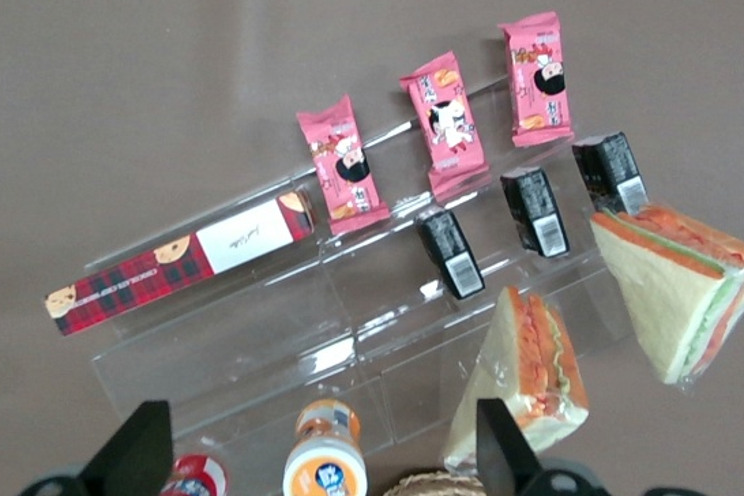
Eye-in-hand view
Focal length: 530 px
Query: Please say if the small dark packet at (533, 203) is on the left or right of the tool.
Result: Right.
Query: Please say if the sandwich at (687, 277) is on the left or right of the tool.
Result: Right.
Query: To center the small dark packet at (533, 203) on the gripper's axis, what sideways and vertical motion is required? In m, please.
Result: 0.145 m right; 0.035 m up.
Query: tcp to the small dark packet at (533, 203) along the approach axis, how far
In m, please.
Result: Around 0.271 m.
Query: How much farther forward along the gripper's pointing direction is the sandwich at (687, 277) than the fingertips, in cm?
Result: Around 17.7 cm.
